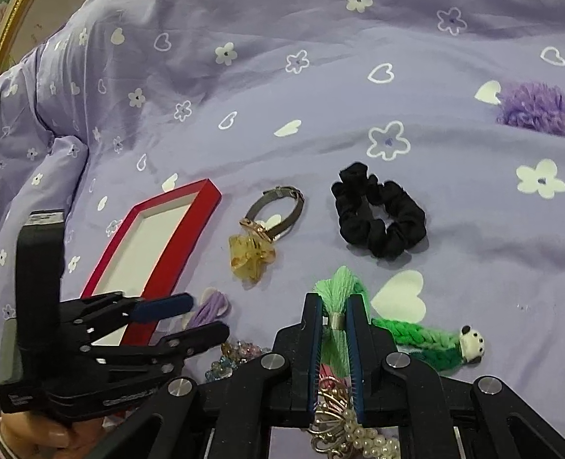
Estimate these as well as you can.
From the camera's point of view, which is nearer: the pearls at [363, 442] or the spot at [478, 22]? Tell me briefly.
Should be the pearls at [363, 442].
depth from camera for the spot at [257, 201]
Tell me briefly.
Approximately 0.307 m.
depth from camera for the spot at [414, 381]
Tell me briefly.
Maybe 0.063 m.
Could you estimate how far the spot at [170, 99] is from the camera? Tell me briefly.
I'd say 0.542 m.
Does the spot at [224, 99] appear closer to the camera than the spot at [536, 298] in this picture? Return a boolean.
False
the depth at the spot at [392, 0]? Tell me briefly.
Roughly 0.322 m.
